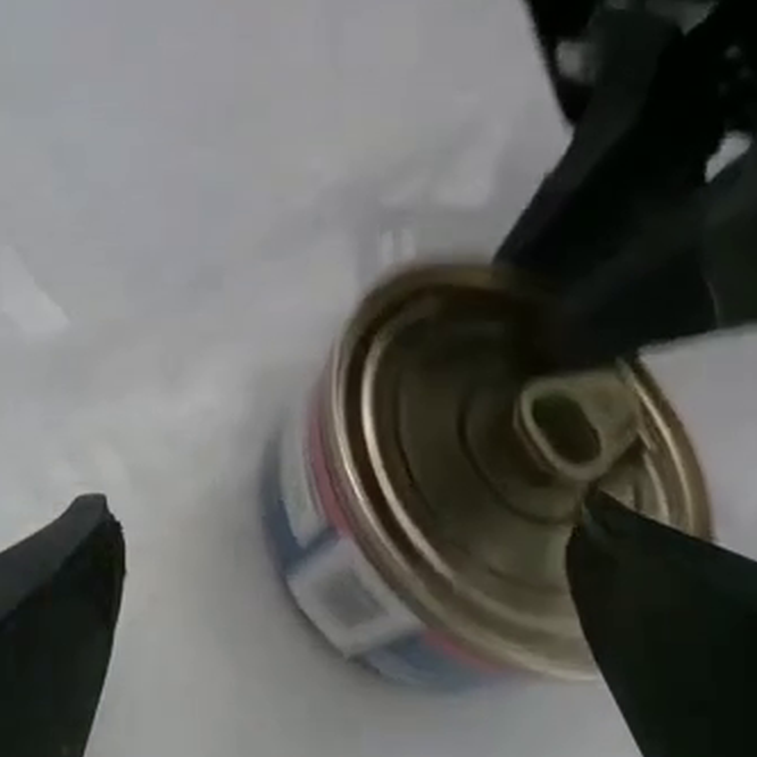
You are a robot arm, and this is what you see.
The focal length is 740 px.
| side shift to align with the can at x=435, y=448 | right by 2.1 centimetres |
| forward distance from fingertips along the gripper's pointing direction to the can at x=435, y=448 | 3.7 centimetres |
